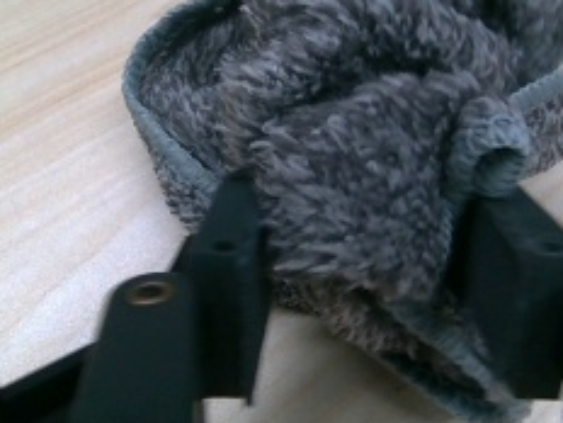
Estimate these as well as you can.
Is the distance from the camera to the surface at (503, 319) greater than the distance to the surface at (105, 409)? yes
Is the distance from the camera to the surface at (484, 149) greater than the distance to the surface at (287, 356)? no
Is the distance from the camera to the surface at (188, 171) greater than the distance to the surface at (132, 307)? yes
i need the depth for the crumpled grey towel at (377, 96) About 79 mm.
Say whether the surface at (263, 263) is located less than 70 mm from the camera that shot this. no
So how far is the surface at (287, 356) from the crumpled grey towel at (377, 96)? ~74 mm
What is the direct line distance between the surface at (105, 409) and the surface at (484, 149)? Estimated: 58 mm.
